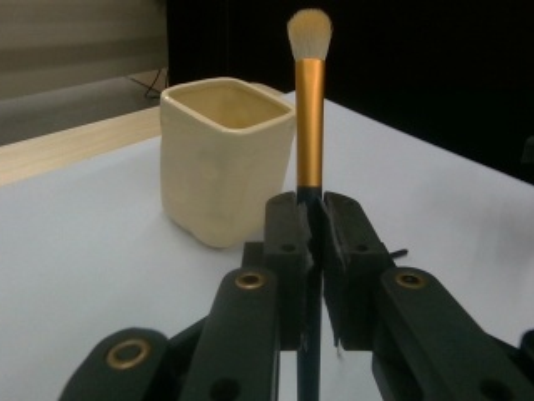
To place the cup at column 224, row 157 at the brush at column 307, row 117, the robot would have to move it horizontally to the right in the image.
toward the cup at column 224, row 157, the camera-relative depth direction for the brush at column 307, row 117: farther
